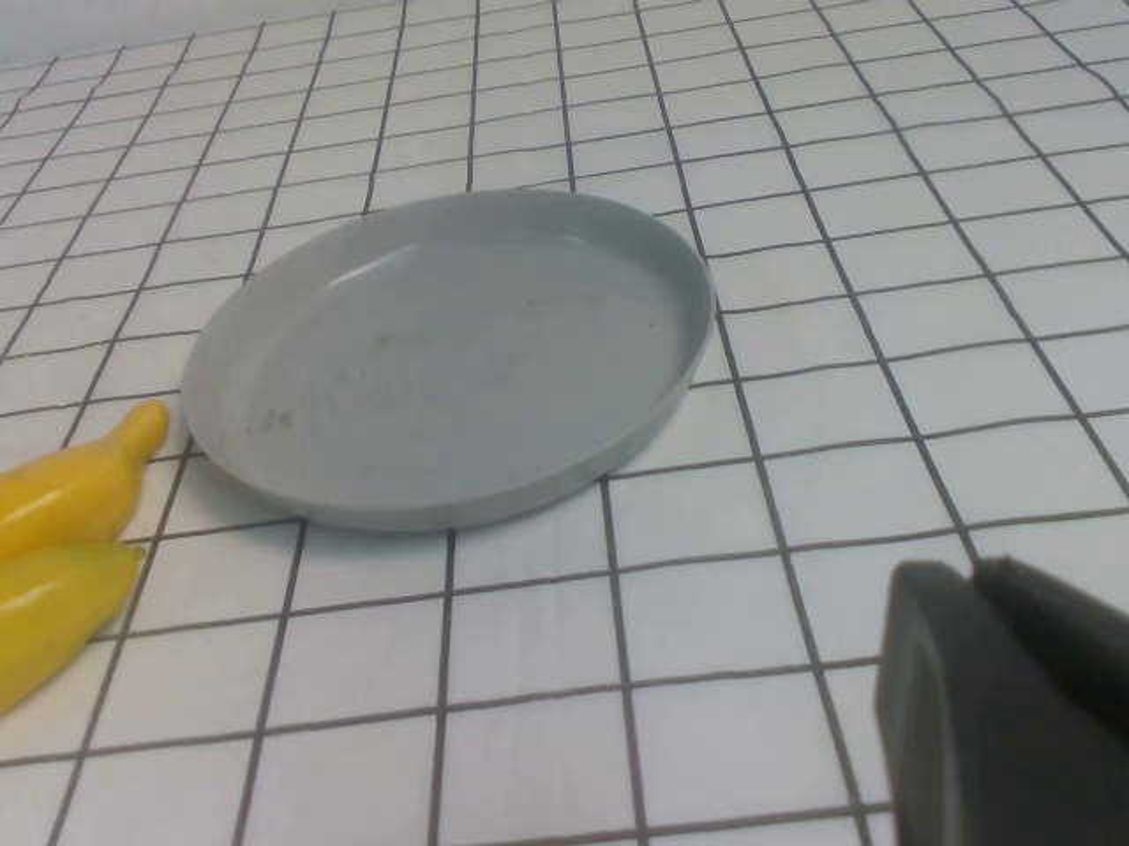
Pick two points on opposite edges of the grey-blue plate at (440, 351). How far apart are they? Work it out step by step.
Real span ≈ 18.7 cm
Edge pixels: (181, 397), (713, 328)
Span in pixels = sqrt((713 - 181)^2 + (397 - 328)^2) = 536 px
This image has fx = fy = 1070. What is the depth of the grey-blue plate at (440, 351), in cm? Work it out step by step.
Distance from the camera = focal length * real span / span in pixels = 1070 * 18.7 / 536 = 37.3 cm
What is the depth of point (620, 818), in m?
0.250
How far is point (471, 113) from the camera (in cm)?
57.4
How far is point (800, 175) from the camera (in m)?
0.472
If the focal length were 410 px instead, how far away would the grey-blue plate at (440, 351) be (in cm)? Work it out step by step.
Distance from the camera = focal length * real span / span in pixels = 410 * 18.7 / 536 = 14.3 cm
